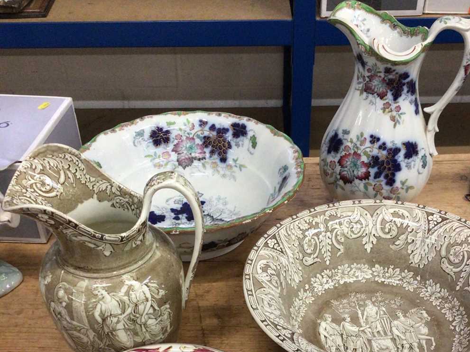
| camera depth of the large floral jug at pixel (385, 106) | 124 cm |
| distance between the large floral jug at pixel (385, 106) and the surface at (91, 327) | 57 cm |
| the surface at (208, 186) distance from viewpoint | 141 cm |
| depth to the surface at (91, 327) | 101 cm |
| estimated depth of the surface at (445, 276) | 121 cm |
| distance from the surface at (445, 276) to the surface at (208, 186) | 45 cm |
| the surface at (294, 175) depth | 127 cm |
